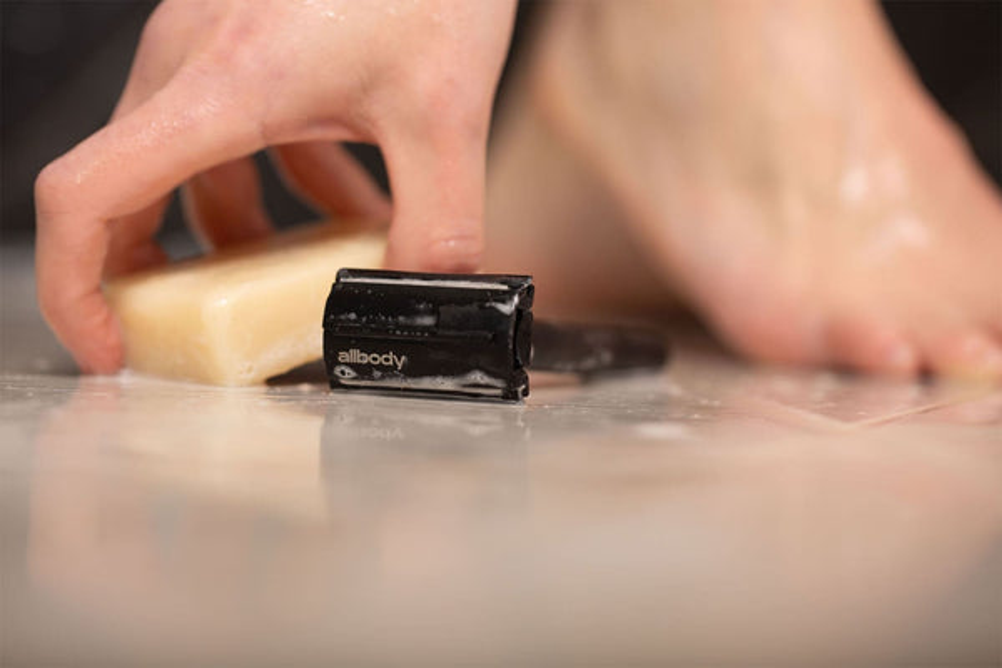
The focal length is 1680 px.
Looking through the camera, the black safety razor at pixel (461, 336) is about 35.2 cm away.
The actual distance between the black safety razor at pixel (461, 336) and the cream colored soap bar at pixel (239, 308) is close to 5.4 cm.
